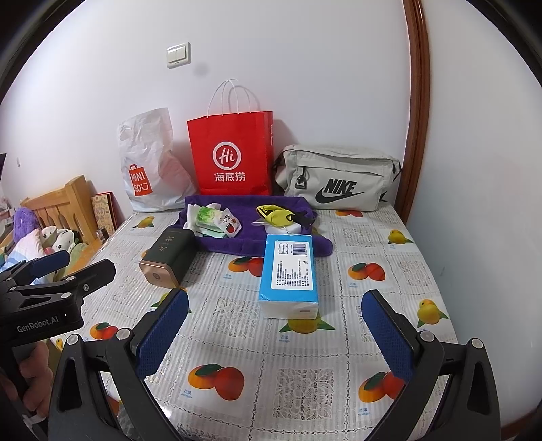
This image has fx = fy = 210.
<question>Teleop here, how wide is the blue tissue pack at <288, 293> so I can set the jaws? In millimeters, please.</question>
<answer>86 millimeters</answer>
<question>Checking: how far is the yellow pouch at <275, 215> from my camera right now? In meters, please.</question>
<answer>0.457 meters</answer>
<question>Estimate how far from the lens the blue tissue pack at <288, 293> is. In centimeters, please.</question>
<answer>29.9 centimeters</answer>
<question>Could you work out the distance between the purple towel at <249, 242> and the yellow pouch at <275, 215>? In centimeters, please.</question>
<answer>8.4 centimeters</answer>
